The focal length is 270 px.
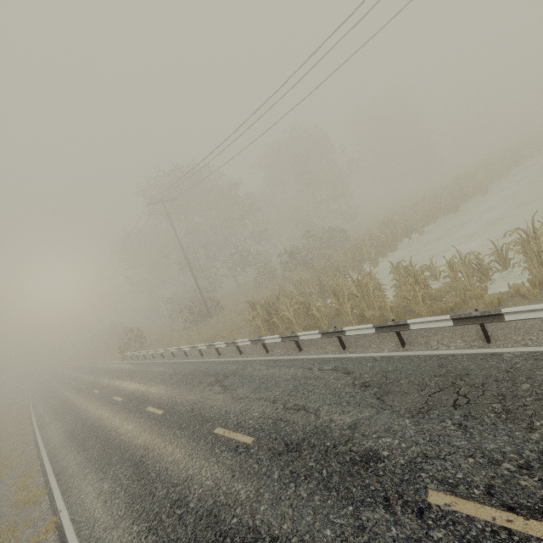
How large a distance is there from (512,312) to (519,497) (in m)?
3.63

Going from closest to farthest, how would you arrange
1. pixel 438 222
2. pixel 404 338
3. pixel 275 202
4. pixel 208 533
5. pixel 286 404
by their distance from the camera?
pixel 208 533 → pixel 286 404 → pixel 404 338 → pixel 438 222 → pixel 275 202

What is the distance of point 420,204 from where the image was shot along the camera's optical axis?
76.1ft

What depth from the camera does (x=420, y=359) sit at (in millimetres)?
6828

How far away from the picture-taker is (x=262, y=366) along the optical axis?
10.8 meters

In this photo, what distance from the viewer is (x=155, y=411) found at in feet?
37.0

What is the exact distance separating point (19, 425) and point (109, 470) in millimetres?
22004

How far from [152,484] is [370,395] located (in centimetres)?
611

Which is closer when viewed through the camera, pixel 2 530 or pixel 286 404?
pixel 286 404

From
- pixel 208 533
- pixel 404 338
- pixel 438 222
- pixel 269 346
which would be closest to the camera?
pixel 208 533

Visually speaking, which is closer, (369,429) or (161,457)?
(369,429)

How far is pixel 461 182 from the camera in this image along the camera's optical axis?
23672 mm

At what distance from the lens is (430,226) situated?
69.3ft

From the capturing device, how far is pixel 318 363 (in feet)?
29.3

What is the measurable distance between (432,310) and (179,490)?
8847mm

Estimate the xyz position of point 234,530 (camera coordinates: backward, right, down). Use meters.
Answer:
(-4.83, -0.66, 4.61)

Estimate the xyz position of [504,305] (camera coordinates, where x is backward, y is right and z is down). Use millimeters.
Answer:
(-7551, 6477, 932)

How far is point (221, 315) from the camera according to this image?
2456 cm

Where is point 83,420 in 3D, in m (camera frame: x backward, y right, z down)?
(-14.93, -10.33, 8.19)

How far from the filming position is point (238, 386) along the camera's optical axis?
995cm

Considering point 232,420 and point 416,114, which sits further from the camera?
point 416,114
